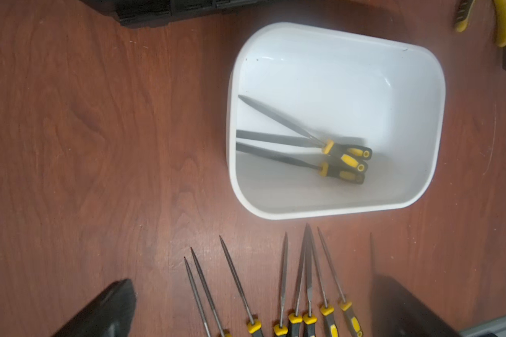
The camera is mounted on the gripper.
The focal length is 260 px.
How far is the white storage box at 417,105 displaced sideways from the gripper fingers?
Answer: 20cm to the right
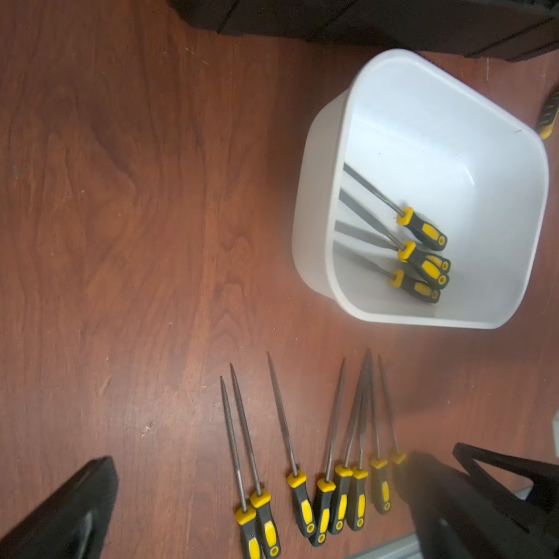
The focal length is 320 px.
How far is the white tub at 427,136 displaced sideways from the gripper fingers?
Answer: 15cm to the right
